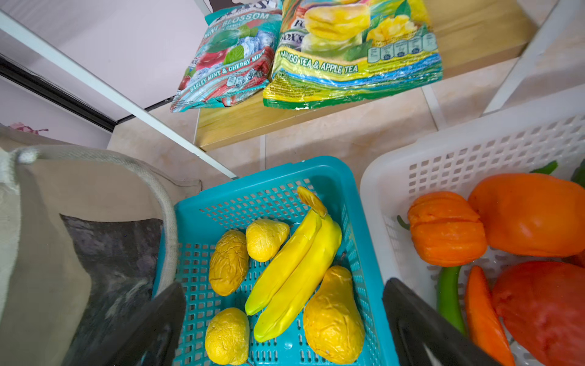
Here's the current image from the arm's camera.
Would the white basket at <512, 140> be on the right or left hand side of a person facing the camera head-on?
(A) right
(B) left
(B)
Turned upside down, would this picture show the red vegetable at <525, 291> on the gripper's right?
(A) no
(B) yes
(A)
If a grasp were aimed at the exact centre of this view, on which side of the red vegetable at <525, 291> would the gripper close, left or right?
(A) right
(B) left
(B)
